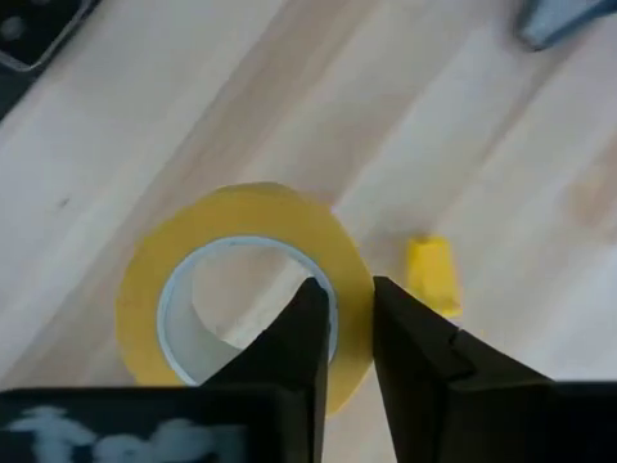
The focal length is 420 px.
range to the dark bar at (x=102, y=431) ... 0.03 m.
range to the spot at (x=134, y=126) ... 0.19 m.
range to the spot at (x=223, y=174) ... 0.20 m.
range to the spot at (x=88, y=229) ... 0.19 m.
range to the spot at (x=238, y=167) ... 0.20 m.
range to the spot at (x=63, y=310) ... 0.20 m.
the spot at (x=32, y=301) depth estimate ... 0.19 m.
